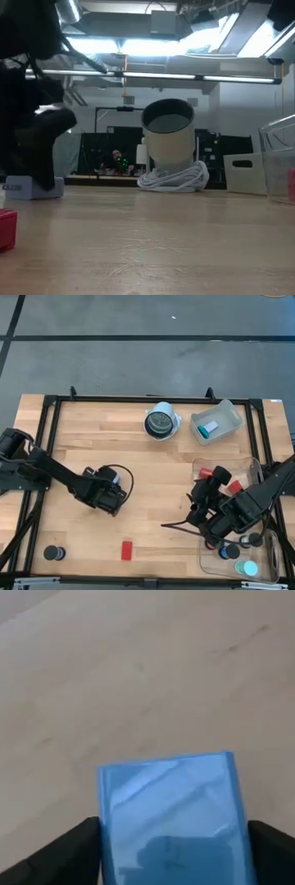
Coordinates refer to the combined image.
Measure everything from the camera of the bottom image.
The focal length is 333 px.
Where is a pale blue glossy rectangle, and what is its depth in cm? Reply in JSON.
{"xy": [177, 843], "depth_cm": 9.8}
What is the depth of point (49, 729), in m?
0.14
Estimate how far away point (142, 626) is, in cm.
15.3
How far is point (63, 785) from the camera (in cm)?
13.3
